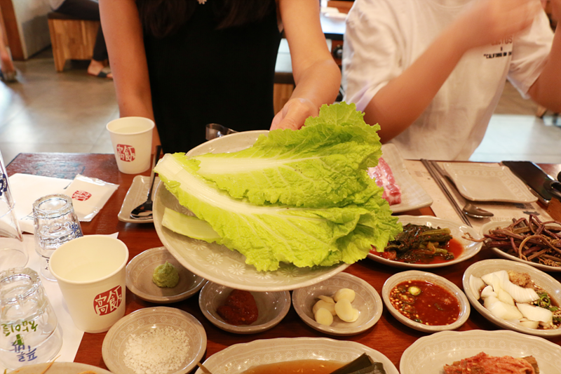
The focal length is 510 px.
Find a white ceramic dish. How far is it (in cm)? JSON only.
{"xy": [224, 257], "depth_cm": 48.3}
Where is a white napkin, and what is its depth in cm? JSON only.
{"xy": [48, 185], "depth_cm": 72.1}
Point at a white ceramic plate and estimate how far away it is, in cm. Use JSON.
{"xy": [289, 353], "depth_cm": 48.9}
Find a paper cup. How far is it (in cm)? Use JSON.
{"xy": [92, 280], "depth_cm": 47.8}
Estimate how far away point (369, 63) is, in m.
0.92
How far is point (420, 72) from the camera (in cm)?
80.9
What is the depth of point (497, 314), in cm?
55.2
